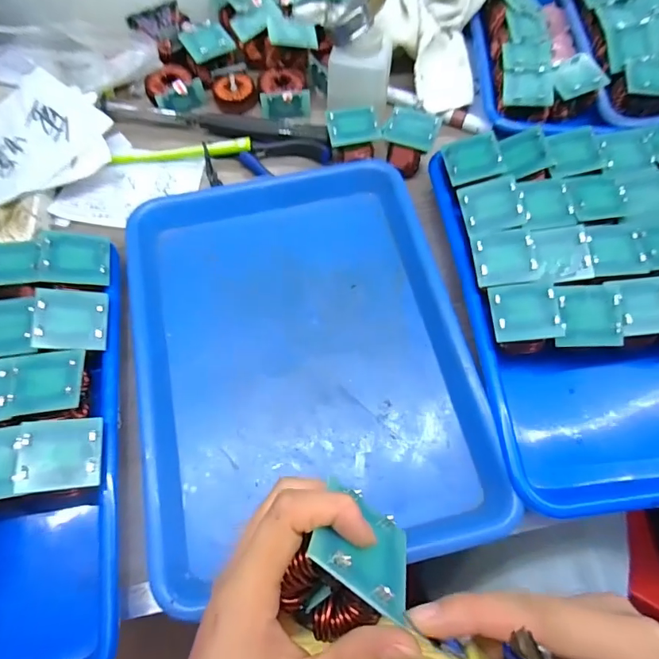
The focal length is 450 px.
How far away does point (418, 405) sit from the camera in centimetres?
35.4

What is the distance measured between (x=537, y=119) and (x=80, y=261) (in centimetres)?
44.9

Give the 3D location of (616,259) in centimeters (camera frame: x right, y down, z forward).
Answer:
(22.7, -5.5, 36.1)

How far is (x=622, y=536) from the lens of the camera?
38.8 cm

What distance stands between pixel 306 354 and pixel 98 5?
475mm

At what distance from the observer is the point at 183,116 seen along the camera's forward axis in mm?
466

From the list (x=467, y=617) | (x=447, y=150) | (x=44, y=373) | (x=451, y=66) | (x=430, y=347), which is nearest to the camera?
(x=467, y=617)

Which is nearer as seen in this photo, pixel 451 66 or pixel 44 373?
pixel 44 373

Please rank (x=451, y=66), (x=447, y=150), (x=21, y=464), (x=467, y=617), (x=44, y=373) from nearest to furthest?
(x=467, y=617)
(x=21, y=464)
(x=44, y=373)
(x=447, y=150)
(x=451, y=66)

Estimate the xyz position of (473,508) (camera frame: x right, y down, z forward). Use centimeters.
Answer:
(10.1, 12.6, 31.6)

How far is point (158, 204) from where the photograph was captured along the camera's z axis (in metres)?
0.41

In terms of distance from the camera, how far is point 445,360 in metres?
0.35

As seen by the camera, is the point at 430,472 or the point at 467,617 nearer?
the point at 467,617

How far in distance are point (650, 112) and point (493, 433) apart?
39.5cm

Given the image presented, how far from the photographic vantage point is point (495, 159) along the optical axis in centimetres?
39.4

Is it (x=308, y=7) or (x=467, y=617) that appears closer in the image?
(x=467, y=617)

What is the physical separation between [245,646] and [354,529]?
0.180 ft

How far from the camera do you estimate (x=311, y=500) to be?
0.17 m

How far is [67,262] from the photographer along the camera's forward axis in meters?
0.35

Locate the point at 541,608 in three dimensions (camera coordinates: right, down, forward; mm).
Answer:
(71, 94, 151)

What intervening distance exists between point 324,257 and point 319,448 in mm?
167

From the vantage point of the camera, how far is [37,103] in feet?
1.42

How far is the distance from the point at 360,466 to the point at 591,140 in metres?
0.35
